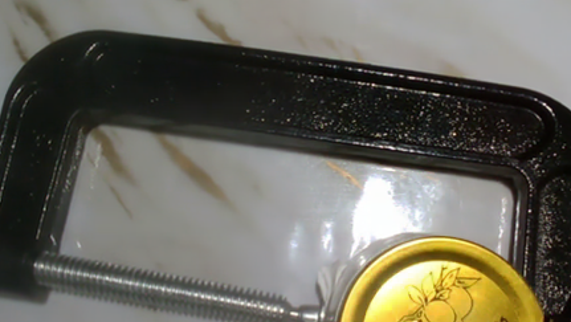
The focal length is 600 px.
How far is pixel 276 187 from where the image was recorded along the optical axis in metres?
0.303

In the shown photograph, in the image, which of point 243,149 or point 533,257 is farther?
point 243,149

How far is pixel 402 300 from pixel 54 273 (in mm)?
170

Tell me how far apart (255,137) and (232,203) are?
3.5cm

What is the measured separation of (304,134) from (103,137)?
0.340 feet

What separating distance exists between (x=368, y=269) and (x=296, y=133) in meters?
0.110

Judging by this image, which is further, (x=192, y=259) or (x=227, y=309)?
(x=192, y=259)

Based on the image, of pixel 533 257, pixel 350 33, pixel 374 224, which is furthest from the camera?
pixel 350 33

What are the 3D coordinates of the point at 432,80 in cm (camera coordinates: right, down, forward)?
(7.3, -4.0, 29.5)

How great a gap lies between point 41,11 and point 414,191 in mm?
218

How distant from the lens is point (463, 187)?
0.294 metres

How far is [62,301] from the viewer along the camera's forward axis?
0.298m

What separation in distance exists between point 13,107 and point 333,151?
0.158m

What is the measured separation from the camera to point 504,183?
0.961 ft

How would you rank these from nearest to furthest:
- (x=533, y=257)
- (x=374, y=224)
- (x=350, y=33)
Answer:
1. (x=533, y=257)
2. (x=374, y=224)
3. (x=350, y=33)

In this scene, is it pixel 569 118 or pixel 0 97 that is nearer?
pixel 569 118

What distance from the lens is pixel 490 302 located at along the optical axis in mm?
192

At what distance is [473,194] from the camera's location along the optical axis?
0.962 feet

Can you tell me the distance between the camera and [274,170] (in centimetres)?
30.5

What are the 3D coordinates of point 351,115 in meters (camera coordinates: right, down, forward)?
(0.033, -0.022, 0.296)

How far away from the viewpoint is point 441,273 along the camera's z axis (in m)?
0.195

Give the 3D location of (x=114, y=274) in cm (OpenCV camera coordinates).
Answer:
(-7.9, 5.3, 28.4)

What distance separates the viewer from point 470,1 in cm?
31.7
